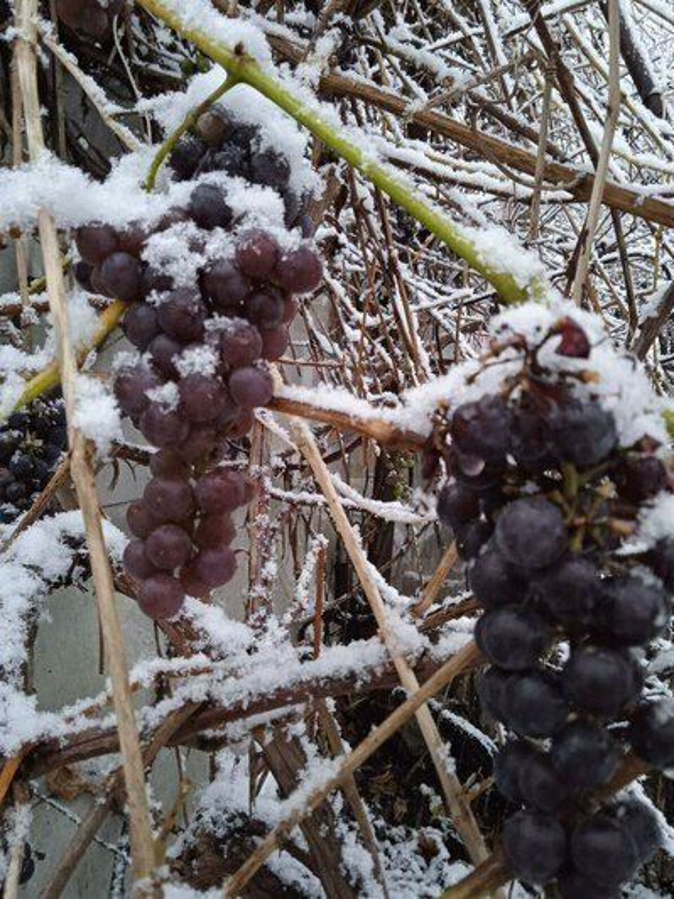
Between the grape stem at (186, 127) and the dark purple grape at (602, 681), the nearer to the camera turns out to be the dark purple grape.
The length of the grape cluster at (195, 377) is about 141 millimetres.
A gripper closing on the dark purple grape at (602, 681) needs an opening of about 16 millimetres.
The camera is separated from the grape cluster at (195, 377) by 330 millimetres.
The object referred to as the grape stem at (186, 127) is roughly 43 millimetres long.
